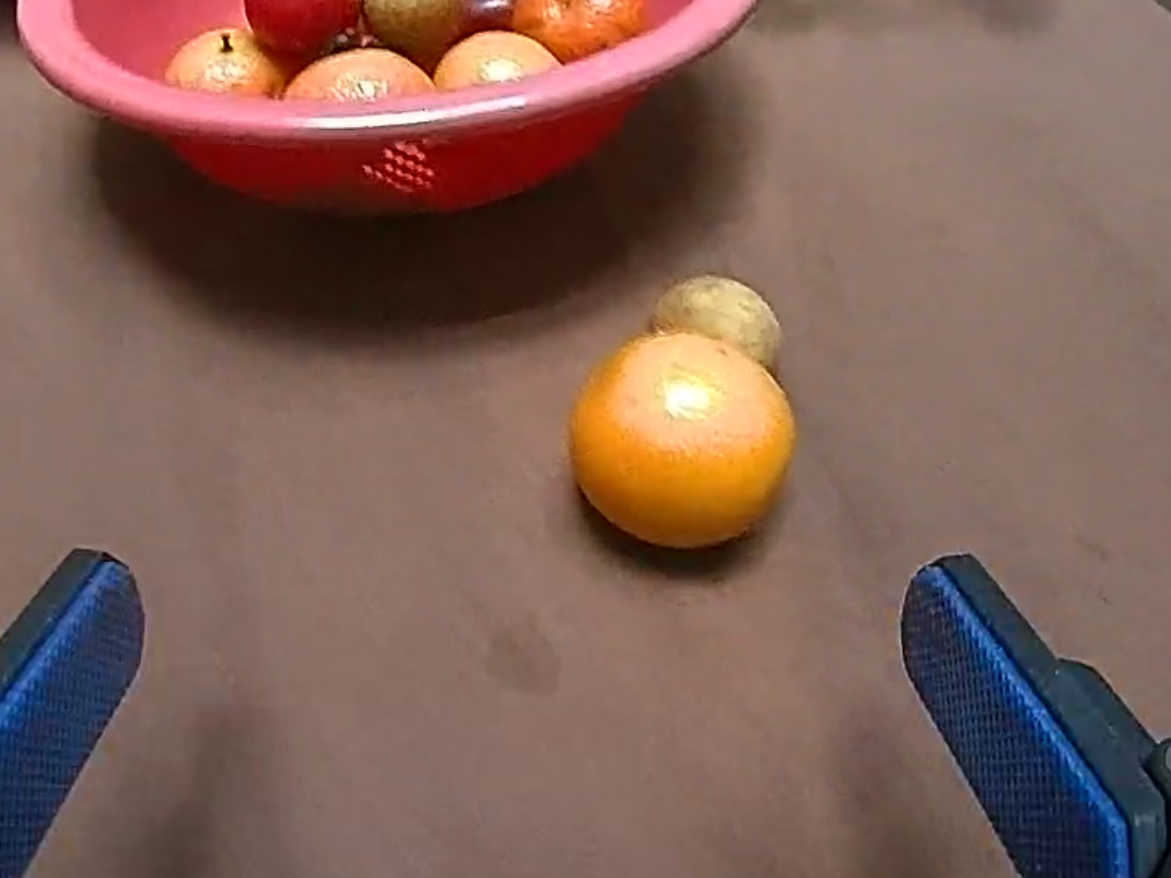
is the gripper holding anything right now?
no, nothing
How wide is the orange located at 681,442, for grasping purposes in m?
0.038m.
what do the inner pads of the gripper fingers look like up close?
they're blue with a fine grid-like texture.
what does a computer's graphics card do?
it handles drawing the images and video that show up on the screen.
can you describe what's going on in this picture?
a gripper with two blue-padded fingers is open over a brown surface, with an orange fruit and a smaller yellowish-tan round item in front of it. farther back there's a pink-red bowl with several pieces of fruit in it.
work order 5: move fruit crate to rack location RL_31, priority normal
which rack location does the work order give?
RL_31
